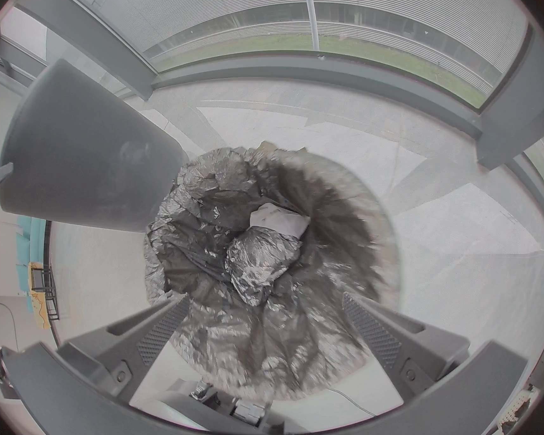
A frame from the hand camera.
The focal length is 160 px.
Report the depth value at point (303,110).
38.0 cm.
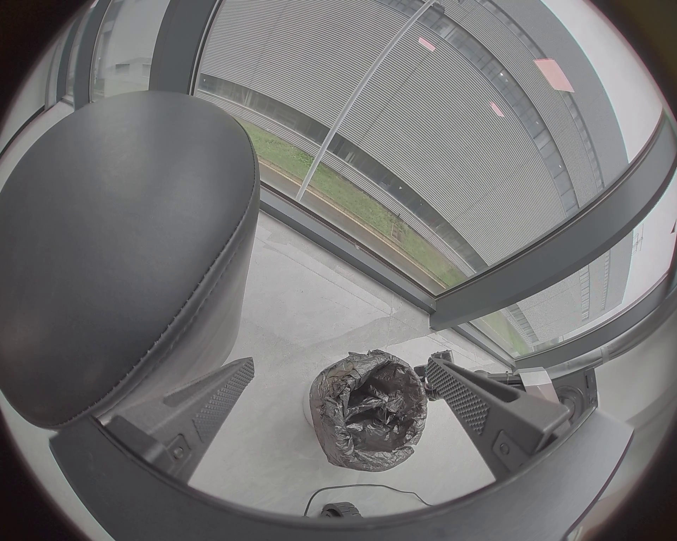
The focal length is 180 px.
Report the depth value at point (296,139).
50.8 cm.
